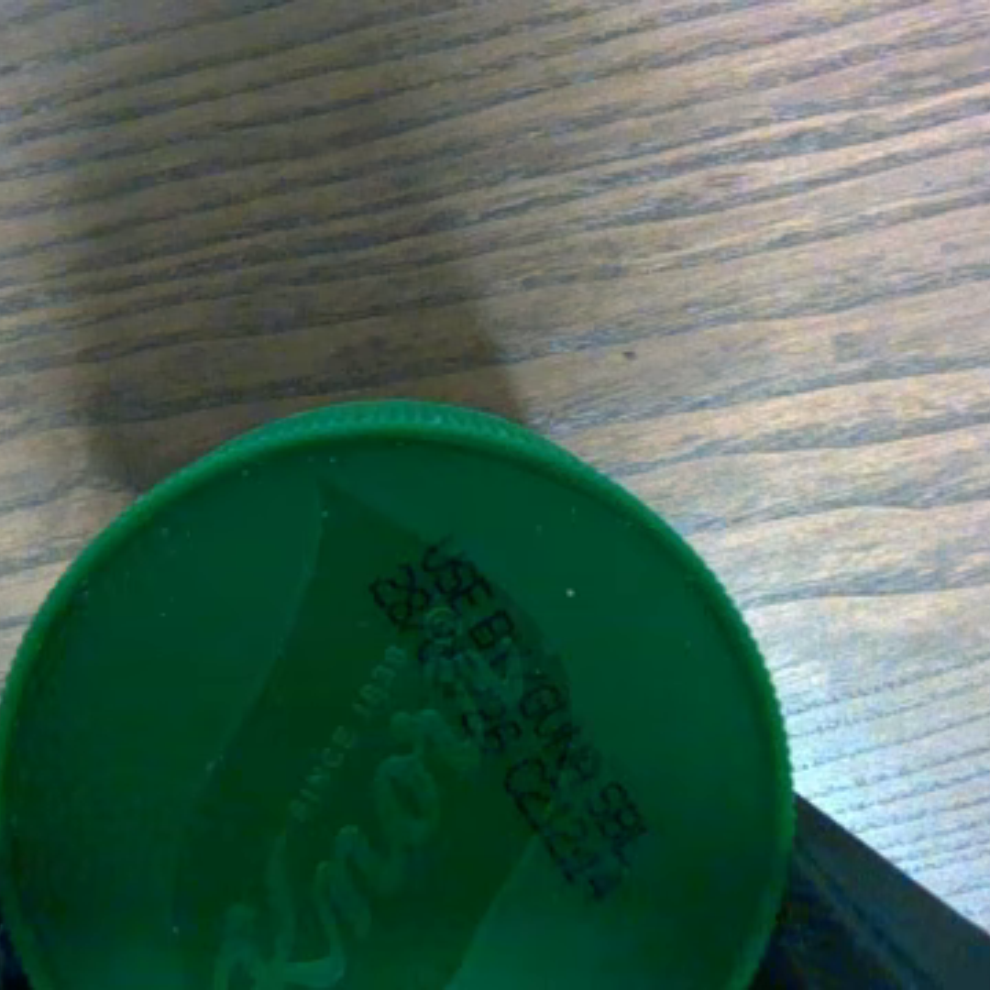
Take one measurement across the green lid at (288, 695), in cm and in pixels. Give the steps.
Actual span ≈ 5.7 cm
Edges: (4, 695), (771, 695)
Span in pixels = 771 − 4 = 767 px
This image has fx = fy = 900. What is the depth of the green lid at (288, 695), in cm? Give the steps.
Depth = focal length × actual span ÷ span in pixels = 900 × 5.7 ÷ 767 = 6.7 cm
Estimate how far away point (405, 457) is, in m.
0.07
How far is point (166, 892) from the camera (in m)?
0.07
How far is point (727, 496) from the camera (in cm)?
12.7
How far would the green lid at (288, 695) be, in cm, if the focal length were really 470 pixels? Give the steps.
Depth = focal length × actual span ÷ span in pixels = 470 × 5.7 ÷ 767 = 3.5 cm
